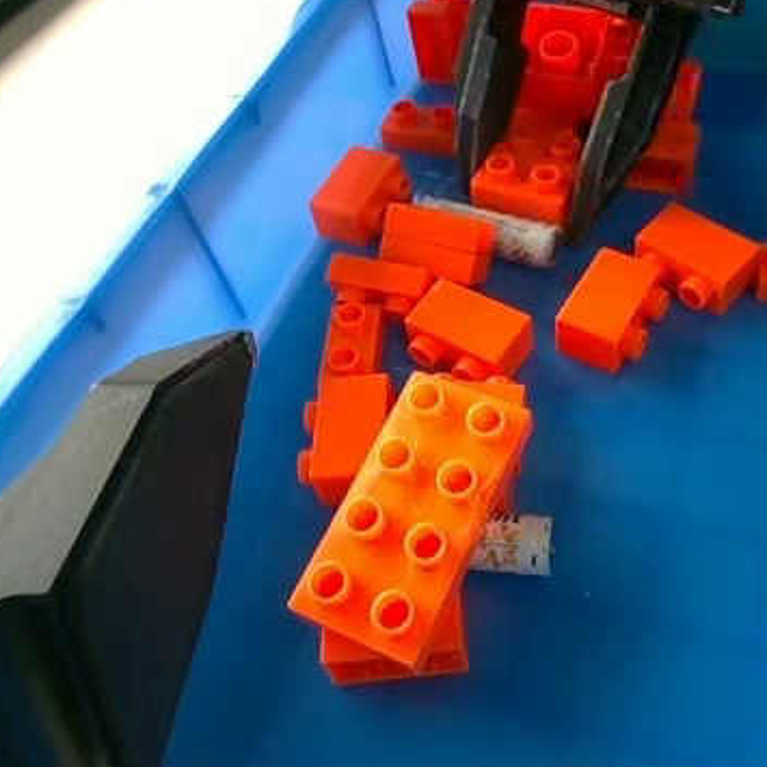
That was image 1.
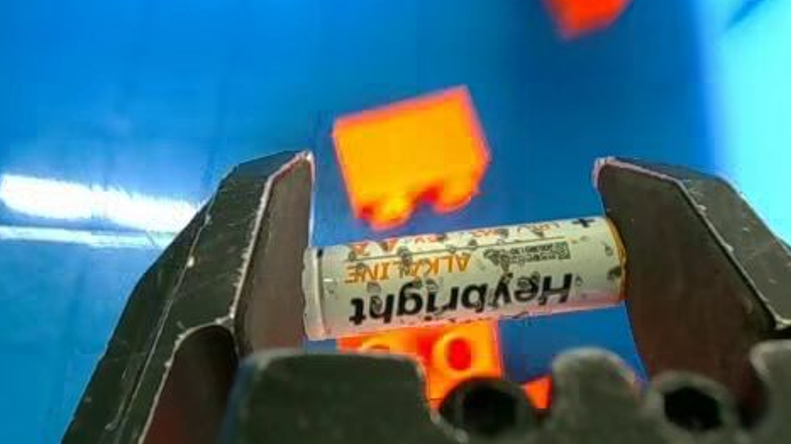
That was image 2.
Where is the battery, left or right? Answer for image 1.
right
